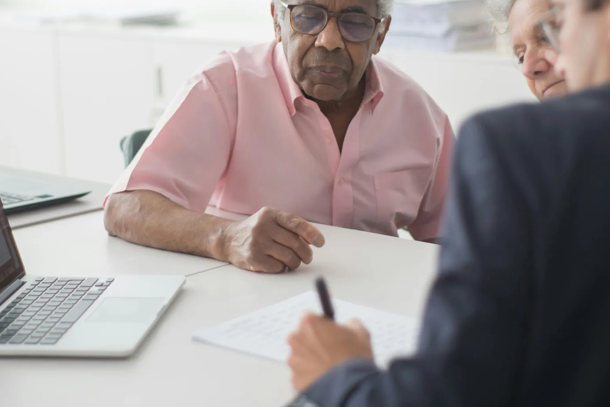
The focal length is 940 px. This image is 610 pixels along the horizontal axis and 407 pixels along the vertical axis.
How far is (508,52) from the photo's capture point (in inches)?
112

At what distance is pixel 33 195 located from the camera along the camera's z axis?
212 centimetres

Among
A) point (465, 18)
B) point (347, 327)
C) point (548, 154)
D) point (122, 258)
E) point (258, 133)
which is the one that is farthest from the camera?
point (465, 18)

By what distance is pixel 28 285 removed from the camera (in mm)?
1553

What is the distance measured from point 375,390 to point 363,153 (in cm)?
126

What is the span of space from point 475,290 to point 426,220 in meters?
1.50

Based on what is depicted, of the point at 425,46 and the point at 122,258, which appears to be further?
the point at 425,46

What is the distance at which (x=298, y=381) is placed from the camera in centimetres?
110

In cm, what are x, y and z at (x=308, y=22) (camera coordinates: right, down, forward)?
(1, -39, 202)

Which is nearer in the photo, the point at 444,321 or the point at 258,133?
the point at 444,321

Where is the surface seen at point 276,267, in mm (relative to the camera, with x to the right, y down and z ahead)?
(-48, 109, 1625)

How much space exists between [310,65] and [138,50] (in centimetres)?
185

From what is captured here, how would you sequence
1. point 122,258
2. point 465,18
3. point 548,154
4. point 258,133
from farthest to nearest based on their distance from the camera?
1. point 465,18
2. point 258,133
3. point 122,258
4. point 548,154

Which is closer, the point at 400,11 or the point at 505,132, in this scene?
the point at 505,132

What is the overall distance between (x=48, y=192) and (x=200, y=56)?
58.9 inches

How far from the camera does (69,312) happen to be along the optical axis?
1416mm

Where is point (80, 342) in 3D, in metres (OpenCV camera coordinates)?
(-0.31, 0.19, 1.30)

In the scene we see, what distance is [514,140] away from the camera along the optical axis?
78 centimetres

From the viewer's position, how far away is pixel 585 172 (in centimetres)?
77

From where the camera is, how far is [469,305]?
79 centimetres

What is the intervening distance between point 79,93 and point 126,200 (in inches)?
89.0

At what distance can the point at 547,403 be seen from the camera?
81cm

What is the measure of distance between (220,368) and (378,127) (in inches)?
40.5
